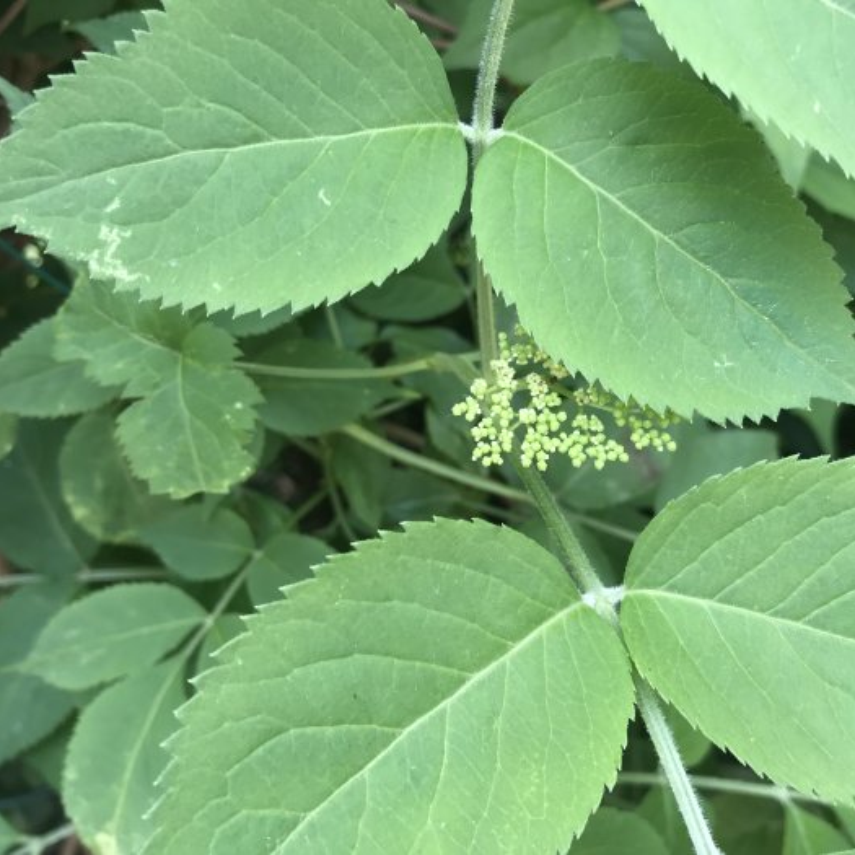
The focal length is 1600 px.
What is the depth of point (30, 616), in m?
0.435
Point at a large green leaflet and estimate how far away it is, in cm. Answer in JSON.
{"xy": [662, 249], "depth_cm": 31.3}
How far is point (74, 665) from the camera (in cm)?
39.2
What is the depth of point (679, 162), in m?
0.316
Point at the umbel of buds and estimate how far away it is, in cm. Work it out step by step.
Pixel: (551, 414)
Edges: (469, 394), (675, 443)
Span in pixels = sqrt((675 - 469)^2 + (443 - 394)^2) = 212 px
Actual span ≈ 4.5 cm
Depth = focal length * actual span / span in pixels = 1600 * 4.5 / 212 = 34.0 cm
